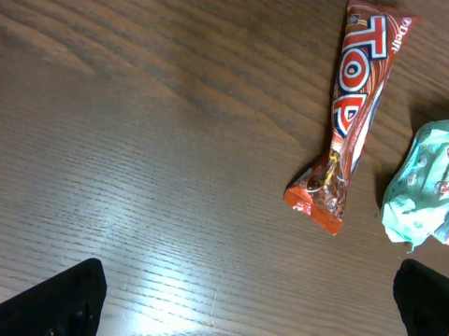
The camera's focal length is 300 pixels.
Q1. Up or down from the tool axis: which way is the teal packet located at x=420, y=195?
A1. down

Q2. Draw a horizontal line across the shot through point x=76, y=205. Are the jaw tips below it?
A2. yes

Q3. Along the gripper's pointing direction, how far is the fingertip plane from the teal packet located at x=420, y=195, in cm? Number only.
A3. 13.7

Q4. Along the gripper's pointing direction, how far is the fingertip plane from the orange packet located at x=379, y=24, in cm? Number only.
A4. 16.8

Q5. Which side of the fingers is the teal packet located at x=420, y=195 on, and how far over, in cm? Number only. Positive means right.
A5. 13.7

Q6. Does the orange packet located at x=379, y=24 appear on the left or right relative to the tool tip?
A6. right

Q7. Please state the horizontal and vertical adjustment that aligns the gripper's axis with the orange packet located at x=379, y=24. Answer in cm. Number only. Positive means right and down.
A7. [9.3, -7.0]

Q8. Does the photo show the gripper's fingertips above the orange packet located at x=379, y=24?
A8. no

